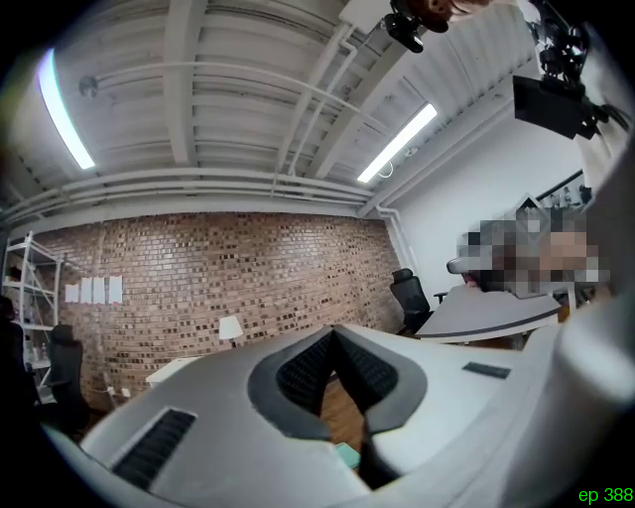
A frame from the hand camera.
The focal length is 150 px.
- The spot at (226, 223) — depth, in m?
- 1.59 m
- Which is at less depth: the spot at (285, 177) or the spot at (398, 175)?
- the spot at (285, 177)
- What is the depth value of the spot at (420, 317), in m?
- 1.60 m
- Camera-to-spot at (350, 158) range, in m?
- 2.00 m
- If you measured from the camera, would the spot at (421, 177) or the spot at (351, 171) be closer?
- the spot at (421, 177)
